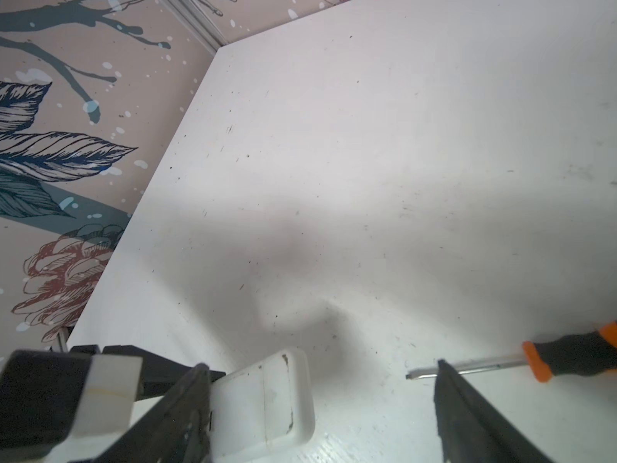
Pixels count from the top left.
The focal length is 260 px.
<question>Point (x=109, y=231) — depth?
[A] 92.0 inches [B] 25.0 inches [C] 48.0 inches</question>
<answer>[B]</answer>
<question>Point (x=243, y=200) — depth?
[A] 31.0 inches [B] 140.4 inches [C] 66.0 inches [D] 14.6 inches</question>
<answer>[D]</answer>
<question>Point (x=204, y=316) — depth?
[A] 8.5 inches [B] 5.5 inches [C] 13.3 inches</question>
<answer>[C]</answer>
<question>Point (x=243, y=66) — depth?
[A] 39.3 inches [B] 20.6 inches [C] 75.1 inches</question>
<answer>[B]</answer>
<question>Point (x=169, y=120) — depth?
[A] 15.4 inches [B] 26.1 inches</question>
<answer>[B]</answer>
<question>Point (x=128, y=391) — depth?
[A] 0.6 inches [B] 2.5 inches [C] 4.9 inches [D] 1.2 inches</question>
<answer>[C]</answer>
